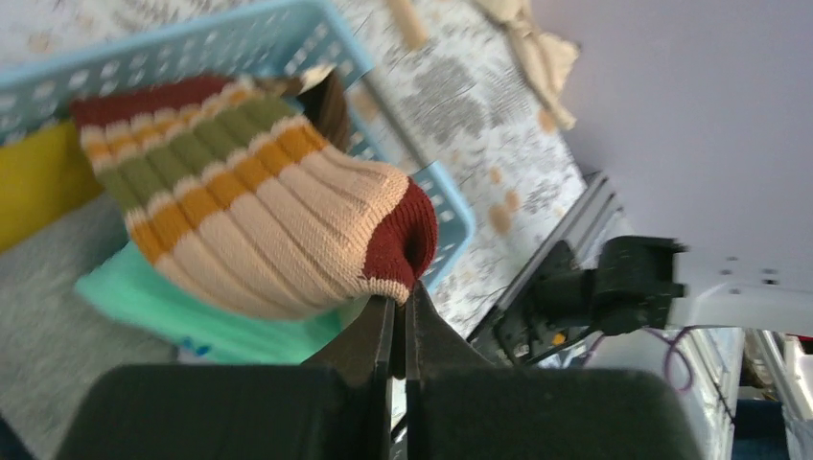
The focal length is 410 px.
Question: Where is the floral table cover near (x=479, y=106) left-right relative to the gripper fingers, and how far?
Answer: 3.5 inches to the right, roughly.

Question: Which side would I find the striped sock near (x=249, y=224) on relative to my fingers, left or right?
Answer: left

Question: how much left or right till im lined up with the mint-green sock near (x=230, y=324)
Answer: Close to 2.9 inches to the left.

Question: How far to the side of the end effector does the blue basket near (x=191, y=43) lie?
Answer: Close to 4.6 inches to the left.

